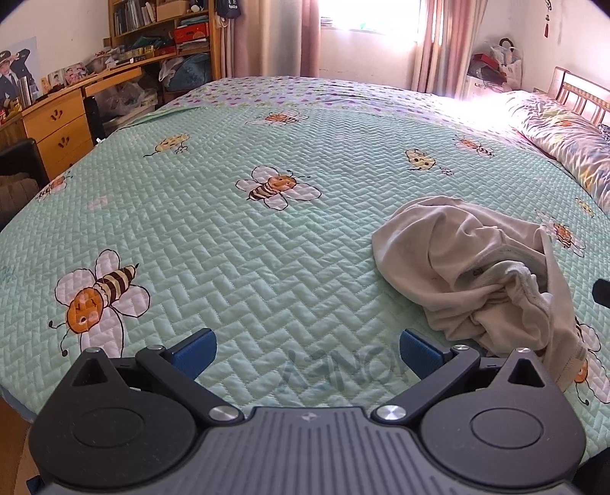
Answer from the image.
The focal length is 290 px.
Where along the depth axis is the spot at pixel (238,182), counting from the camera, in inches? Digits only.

17.3

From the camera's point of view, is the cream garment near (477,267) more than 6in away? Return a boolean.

true

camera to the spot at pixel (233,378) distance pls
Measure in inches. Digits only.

8.5

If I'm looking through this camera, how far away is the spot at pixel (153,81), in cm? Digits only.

166.3

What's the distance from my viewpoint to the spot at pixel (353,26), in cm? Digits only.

178.2

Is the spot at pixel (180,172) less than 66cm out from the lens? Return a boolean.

true

